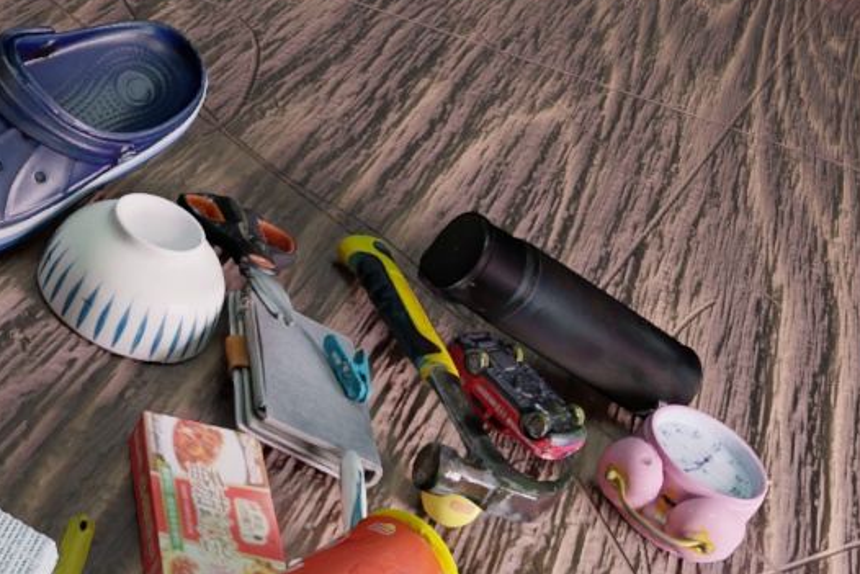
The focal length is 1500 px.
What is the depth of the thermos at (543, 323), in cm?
111.9
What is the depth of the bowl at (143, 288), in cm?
94.4
